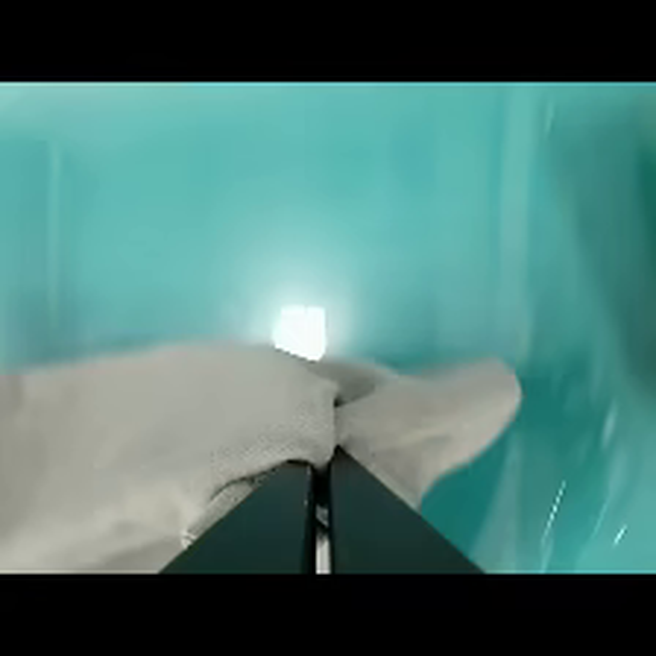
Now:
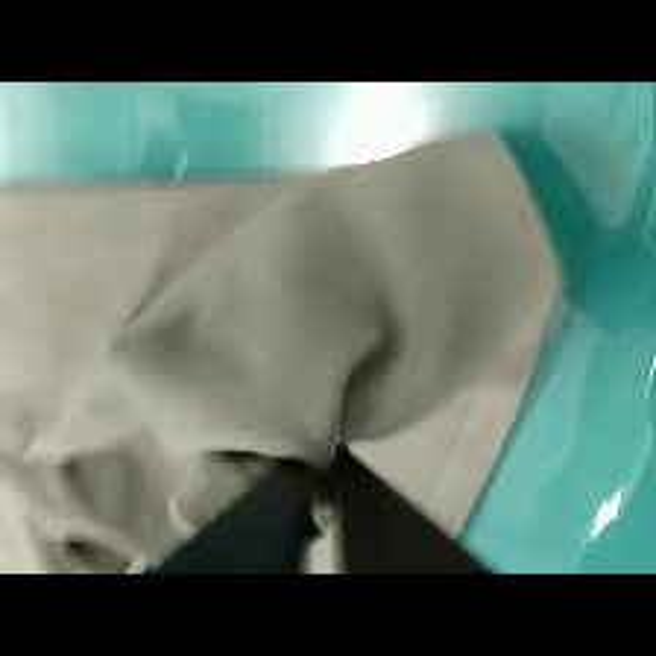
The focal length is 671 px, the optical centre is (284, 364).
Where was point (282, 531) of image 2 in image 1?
on the gripper
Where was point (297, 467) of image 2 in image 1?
on the gripper
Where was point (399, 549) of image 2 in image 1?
on the gripper
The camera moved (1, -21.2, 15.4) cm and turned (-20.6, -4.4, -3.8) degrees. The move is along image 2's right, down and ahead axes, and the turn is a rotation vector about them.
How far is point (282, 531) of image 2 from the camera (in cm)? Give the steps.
Same point in image 1: it moves with the camera, so can't triangulate
Depth by eye ≈ 12.0 cm
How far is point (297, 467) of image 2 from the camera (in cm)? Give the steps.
Same point in image 1: it moves with the camera, so can't triangulate
Depth by eye ≈ 15.0 cm
